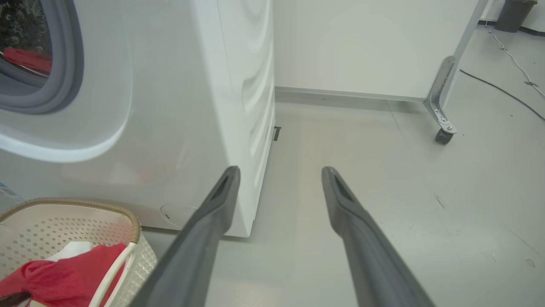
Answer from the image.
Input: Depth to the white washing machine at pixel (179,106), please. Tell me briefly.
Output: It's about 0.215 metres away.
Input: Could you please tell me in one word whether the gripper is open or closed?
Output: Open
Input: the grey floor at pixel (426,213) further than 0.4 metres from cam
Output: yep
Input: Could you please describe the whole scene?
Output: Two dark gripper fingers reach out over a smooth, pale grey floor. On the left is a white front-loading laundry machine with a round door, and a basket holding red and white cloth sits in front of it. A white panel on a wheeled metal foot stands in the background, with cables on the floor to the right.
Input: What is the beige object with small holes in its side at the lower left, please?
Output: A laundry basket
